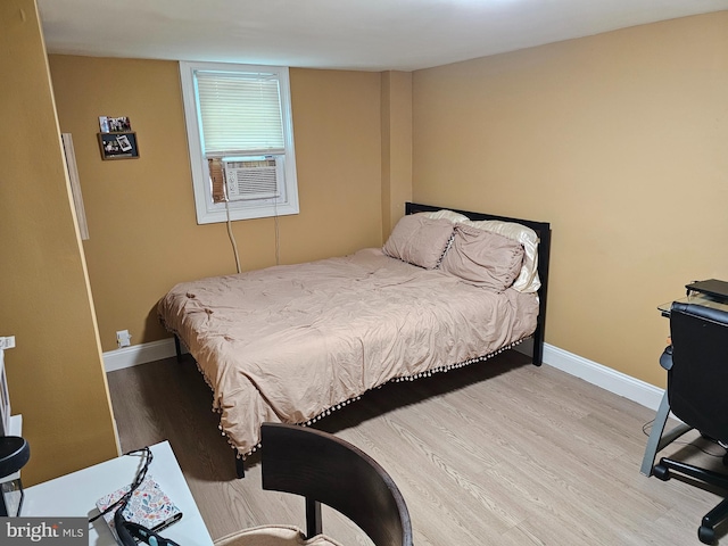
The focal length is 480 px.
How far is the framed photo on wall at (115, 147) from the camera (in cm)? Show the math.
Edges: (99, 146), (137, 145)
Real span ≈ 26.1 cm
Apparent span = √((137 − 99)² + (146 − 145)²) = 38 px
Distance = focal length × real span / apparent span = 480 × 26.1 / 38 = 329.7 cm
